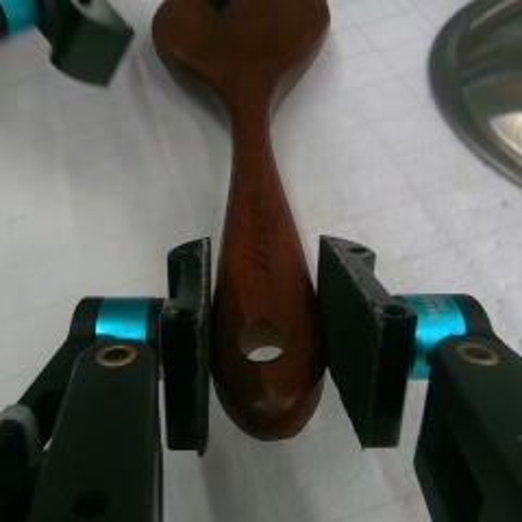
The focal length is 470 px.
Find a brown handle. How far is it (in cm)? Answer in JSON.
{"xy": [270, 390], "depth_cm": 7.8}
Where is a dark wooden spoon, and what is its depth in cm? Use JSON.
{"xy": [242, 44], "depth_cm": 17.1}
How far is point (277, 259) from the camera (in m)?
0.093
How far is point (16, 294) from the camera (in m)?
0.151
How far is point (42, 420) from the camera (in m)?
0.067
